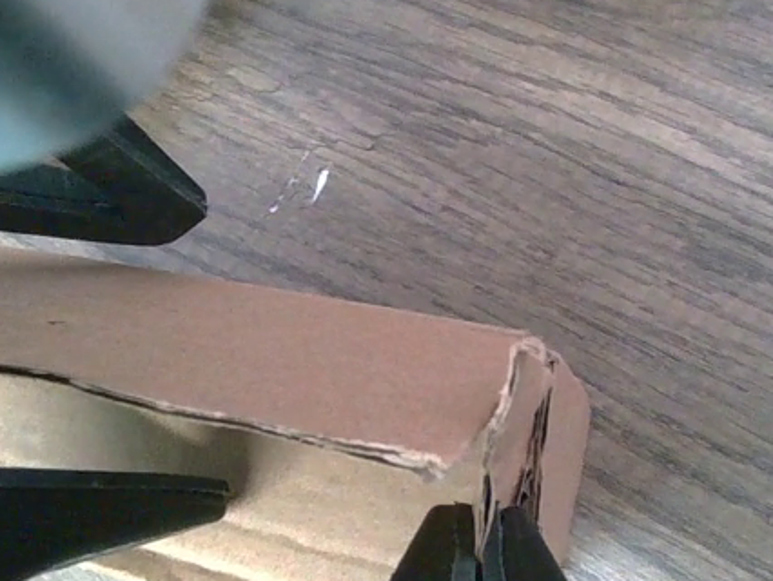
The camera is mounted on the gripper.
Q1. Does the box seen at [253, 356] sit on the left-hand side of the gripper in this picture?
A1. yes

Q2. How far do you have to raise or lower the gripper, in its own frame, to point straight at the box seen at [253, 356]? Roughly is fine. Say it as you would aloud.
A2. up by two centimetres

